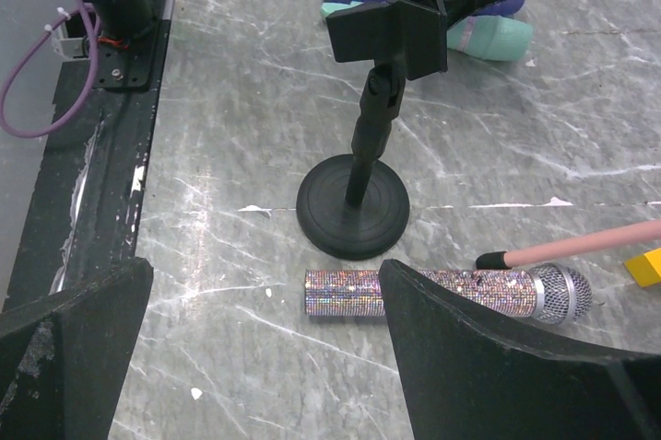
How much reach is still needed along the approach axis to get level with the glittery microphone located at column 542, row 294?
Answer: approximately 0.077 m
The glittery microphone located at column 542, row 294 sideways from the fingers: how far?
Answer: 0.217 m right
